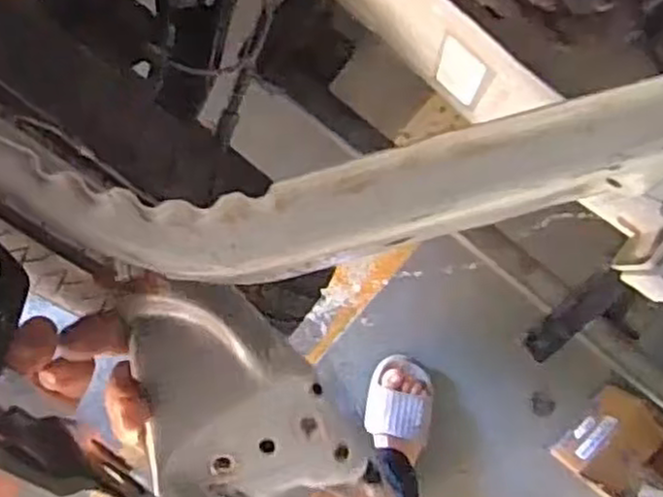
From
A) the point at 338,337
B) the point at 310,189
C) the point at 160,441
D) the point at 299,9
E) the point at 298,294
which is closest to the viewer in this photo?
the point at 310,189

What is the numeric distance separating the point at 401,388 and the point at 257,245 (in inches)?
37.51

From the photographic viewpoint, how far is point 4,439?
215 mm

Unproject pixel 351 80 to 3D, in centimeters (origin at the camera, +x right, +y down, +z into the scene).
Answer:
(3.3, -26.0, 117.4)

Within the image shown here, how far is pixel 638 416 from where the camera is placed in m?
1.093

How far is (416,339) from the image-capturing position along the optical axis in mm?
1252

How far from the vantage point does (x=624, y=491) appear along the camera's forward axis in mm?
1088

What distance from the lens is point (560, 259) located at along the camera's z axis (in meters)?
1.228

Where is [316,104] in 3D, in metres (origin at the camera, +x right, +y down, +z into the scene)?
(-0.018, -0.185, 0.977)

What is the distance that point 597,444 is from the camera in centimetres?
110.0

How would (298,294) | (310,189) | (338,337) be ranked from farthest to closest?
(338,337), (298,294), (310,189)

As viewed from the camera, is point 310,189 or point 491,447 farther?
point 491,447

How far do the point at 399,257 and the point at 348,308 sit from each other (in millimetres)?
118

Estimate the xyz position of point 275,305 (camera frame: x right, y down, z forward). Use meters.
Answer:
(-0.044, 0.046, 0.585)

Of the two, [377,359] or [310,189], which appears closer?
[310,189]

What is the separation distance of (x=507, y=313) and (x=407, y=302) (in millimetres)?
172

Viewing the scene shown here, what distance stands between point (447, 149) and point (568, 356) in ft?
3.480

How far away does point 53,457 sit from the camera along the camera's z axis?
0.731 feet

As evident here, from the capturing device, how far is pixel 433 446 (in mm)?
1221

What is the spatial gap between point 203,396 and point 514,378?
1020 millimetres

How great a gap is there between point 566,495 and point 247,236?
1146 millimetres

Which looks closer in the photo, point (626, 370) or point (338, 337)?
point (626, 370)

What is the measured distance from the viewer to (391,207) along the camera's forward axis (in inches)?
9.91
